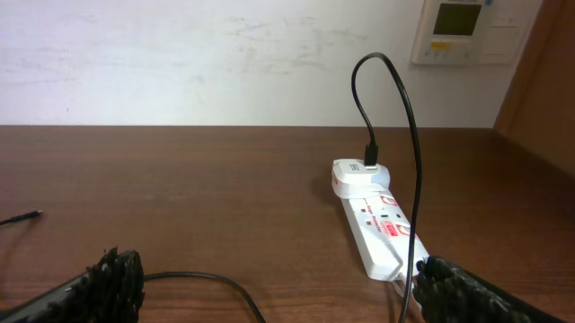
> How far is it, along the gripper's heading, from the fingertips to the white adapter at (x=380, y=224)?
around 0.200 meters
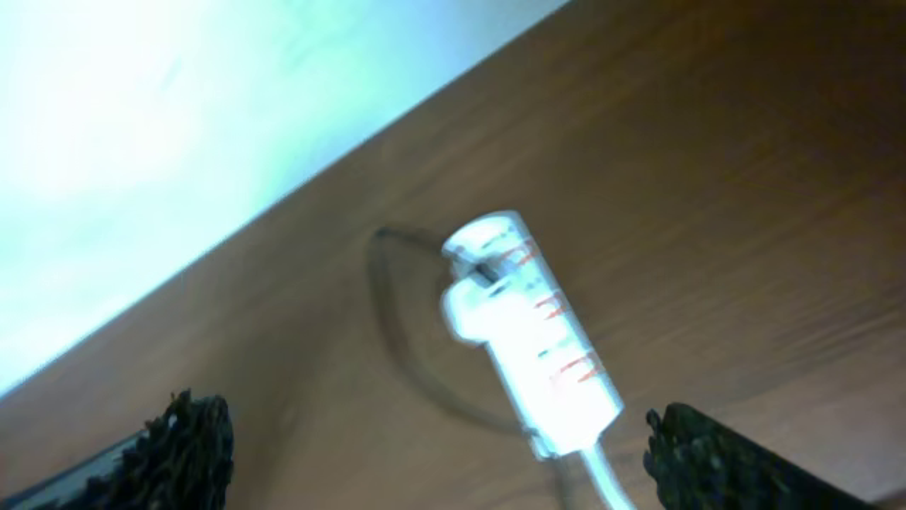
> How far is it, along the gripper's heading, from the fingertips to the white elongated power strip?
around 0.242 meters
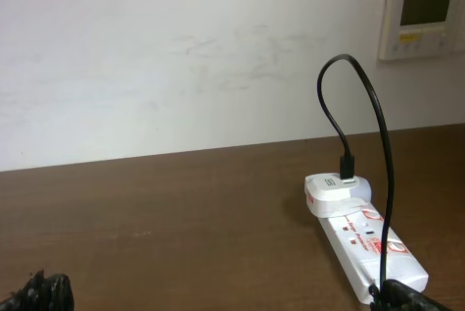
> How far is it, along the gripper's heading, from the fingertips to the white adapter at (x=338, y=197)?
around 0.243 meters
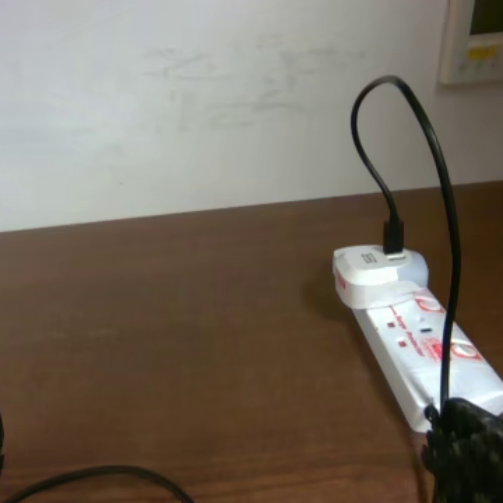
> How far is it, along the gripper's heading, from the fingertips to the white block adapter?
around 0.243 meters
